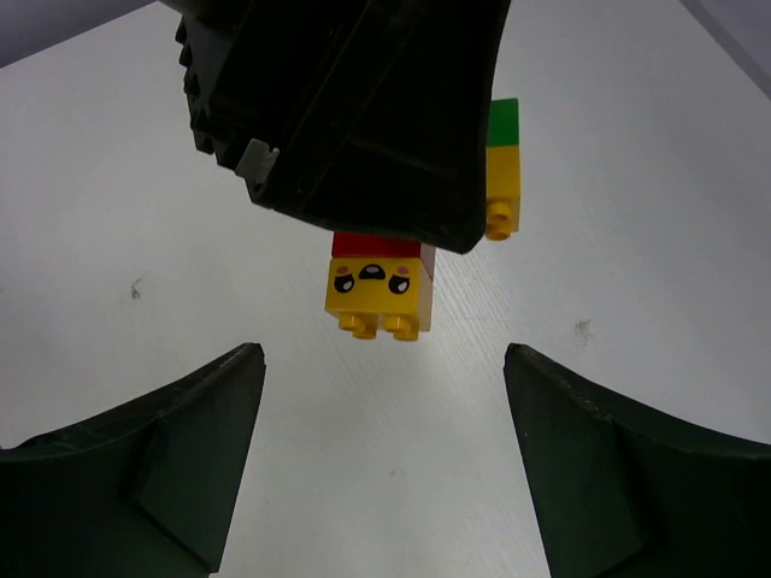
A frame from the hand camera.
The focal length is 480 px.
Trading the positions of the yellow lego at (376,294) and the green brick at (504,111), which of them, the green brick at (504,111) or the yellow lego at (376,294), moves to the right?
Answer: the yellow lego
Where should a robot be, left or right of the green brick at (504,111), to pull it away from the side edge of the picture it's nearest?
Answer: left
